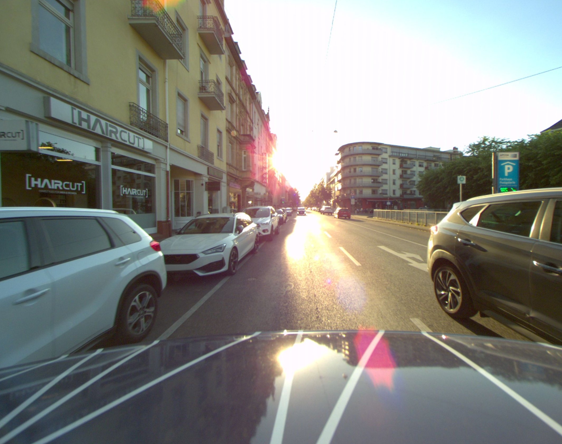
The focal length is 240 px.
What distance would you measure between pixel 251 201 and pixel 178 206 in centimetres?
1456

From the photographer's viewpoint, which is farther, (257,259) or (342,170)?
(342,170)

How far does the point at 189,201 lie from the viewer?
17125 mm

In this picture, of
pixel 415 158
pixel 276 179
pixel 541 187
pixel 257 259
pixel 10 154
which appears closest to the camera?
pixel 10 154

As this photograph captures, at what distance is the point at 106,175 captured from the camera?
8309 millimetres

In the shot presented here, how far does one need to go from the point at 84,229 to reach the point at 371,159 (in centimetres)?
6476

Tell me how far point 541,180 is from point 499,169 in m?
13.9

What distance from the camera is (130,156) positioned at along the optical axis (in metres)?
9.71

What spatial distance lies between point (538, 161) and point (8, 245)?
2982cm

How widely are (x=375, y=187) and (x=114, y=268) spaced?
64456mm

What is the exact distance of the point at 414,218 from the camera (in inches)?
723

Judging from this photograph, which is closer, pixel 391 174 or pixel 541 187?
pixel 541 187

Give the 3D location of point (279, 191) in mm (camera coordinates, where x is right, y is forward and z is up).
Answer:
(-87, 69433, 8831)

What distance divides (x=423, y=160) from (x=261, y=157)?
53422mm

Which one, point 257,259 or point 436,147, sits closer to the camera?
point 257,259

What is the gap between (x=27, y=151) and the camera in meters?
5.16

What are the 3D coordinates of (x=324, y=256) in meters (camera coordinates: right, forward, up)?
(1.51, 8.06, -1.14)

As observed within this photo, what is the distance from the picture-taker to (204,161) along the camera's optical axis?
618 inches

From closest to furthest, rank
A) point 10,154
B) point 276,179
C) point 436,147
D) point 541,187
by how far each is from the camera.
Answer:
point 10,154, point 541,187, point 276,179, point 436,147

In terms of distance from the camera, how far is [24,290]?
205 cm

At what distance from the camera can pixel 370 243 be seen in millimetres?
10302

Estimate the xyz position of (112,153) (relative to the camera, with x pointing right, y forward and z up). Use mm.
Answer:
(-5822, 8817, 2401)

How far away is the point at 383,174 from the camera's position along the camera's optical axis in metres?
61.3
